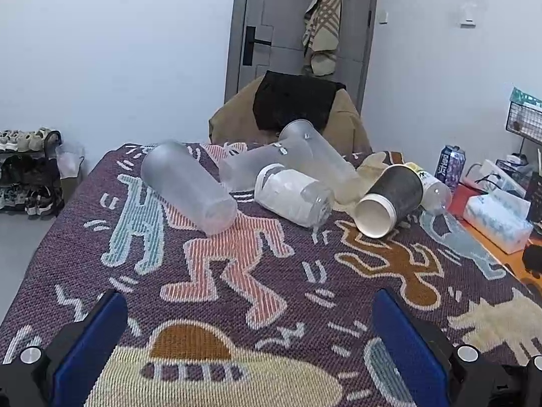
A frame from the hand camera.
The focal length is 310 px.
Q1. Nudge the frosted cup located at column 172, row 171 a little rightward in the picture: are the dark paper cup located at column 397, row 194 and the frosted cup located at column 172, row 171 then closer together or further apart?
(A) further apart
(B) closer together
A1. B

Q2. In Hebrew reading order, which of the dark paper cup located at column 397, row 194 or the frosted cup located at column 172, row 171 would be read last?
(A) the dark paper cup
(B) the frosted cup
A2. B

